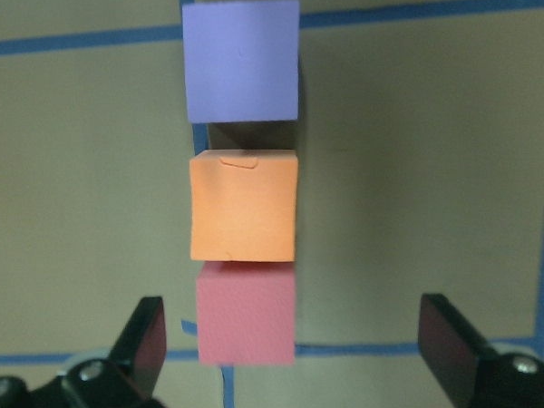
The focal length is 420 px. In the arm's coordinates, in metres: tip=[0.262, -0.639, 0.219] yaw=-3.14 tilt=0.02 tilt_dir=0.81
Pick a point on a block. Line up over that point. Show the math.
Block: at (240, 44)
Spot straight below the gripper: (286, 228)
Error right in the picture ≈ -0.023 m
Error up in the picture ≈ 0.102 m
Picture right, in the arm's axes = (cos(yaw), sin(yaw)) = (cos(-3.14), sin(-3.14)) = (-1.000, -0.002)
Picture up, in the arm's axes = (-sin(yaw), cos(yaw)) = (0.002, -1.000)
Move = error right · picture right + error up · picture up = -0.023 · (-1.000, -0.002) + 0.102 · (0.002, -1.000) = (0.023, -0.102) m
Target = tip + move = (0.262, -0.639) + (0.023, -0.102) = (0.285, -0.741) m
Length of the move = √(0.023² + (-0.102)²) = 0.105 m
Lined up before the move (within 0.02 m)? 0.105 ≥ 0.02, so no
